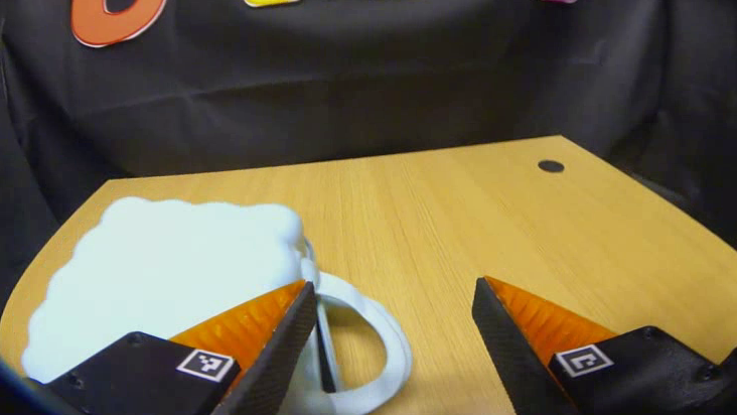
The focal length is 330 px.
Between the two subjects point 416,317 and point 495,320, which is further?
point 416,317

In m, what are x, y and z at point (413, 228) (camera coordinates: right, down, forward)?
(0.055, 0.030, 0.394)

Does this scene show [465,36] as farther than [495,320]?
Yes

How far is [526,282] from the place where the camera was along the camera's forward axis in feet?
0.973

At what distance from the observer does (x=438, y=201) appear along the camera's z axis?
1.432ft

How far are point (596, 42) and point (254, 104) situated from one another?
0.715 m

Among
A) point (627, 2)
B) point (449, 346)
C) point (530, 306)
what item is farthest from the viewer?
point (627, 2)

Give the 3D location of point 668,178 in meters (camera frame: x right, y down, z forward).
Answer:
(0.754, -0.034, 0.544)

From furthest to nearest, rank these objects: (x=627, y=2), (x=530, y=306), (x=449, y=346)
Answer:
(x=627, y=2) > (x=449, y=346) > (x=530, y=306)

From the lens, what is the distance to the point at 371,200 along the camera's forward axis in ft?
1.487

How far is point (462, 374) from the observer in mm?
222

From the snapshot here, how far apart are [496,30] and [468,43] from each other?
65mm

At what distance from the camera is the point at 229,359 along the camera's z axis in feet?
0.266

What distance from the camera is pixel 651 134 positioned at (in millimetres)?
570

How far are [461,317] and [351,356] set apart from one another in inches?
4.17

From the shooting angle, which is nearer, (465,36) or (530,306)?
(530,306)

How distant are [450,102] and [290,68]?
0.297 metres

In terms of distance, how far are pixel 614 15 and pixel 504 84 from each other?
358 mm

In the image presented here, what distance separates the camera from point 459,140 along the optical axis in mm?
588

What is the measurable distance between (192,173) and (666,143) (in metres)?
1.112

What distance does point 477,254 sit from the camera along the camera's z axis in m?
0.343

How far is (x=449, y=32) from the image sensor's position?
0.457m

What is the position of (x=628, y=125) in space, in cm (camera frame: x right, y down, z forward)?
(63.1, -19.4, 56.1)
